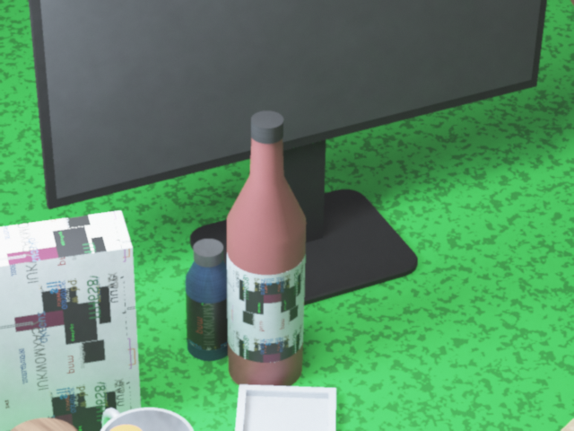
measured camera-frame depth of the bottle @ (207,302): 1.64 metres
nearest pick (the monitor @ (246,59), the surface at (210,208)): the monitor @ (246,59)
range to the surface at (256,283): 1.57 metres
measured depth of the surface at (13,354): 1.52 metres
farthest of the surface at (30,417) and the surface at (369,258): the surface at (369,258)
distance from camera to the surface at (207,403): 1.64 metres
